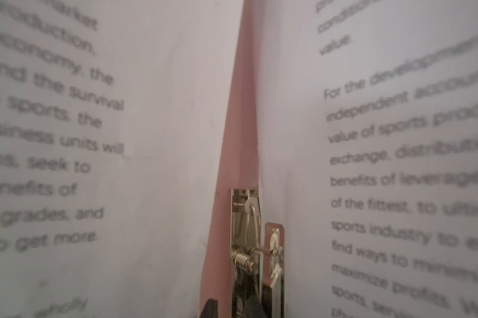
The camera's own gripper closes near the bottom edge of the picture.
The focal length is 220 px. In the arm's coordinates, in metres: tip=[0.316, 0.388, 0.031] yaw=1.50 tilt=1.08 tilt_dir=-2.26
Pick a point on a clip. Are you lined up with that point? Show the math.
Clip: at (257, 260)
Where the gripper would land if lowered straight down: (229, 310)
Error right in the picture: about 0.011 m
Error up in the picture: about 0.021 m
Picture right, in the arm's axes = (cos(yaw), sin(yaw)) = (cos(1.50), sin(1.50)) = (0.071, 0.997)
Picture up, in the arm's axes = (-sin(yaw), cos(yaw)) = (-0.997, 0.071)
Move = error right * picture right + error up * picture up = 0.011 * (0.071, 0.997) + 0.021 * (-0.997, 0.071) = (-0.020, 0.012) m
New position = tip + move = (0.316, 0.388) + (-0.020, 0.012) = (0.296, 0.400) m
Length of the move = sqrt((-0.020)^2 + 0.012^2) = 0.023 m
Lined up (within 0.02 m)? 0.023 >= 0.02, so no
